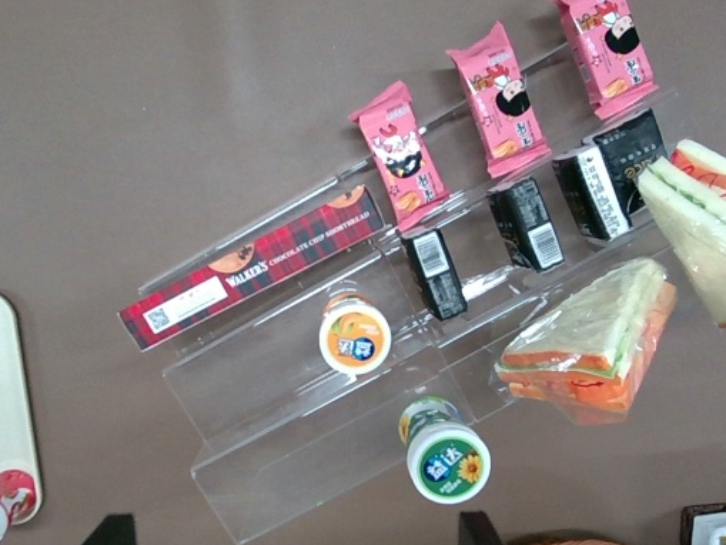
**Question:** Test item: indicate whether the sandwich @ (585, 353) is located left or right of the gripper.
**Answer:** right

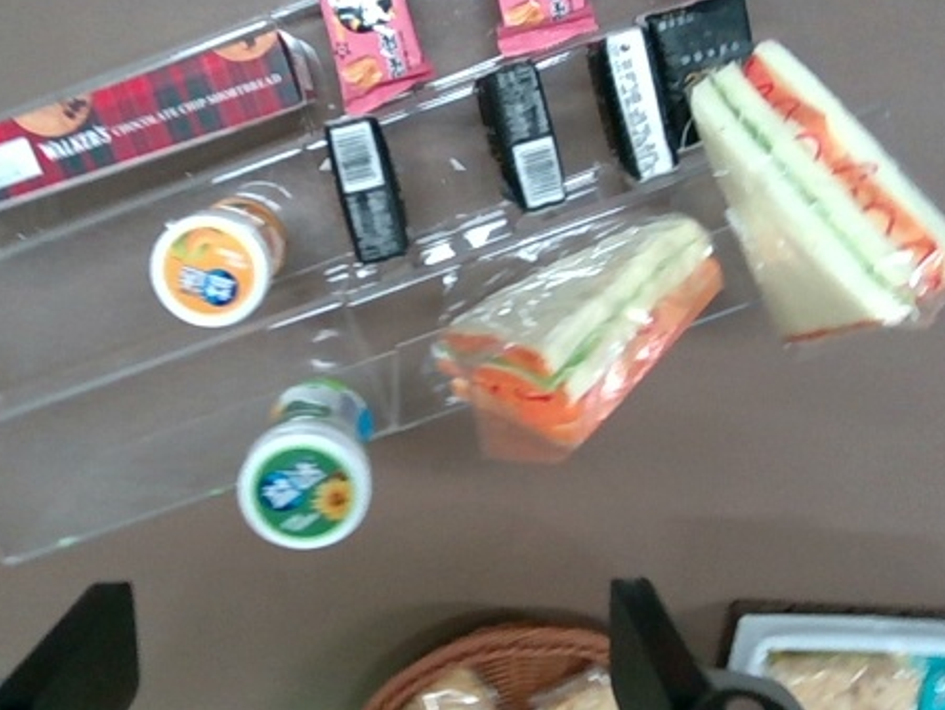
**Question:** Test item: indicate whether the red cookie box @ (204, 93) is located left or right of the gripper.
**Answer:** left

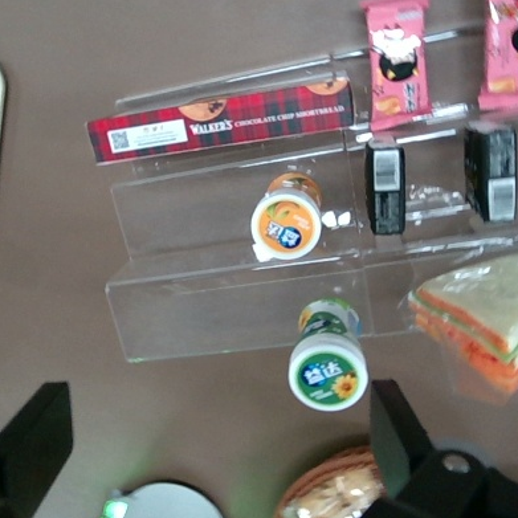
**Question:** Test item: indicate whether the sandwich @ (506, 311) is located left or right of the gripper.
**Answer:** right

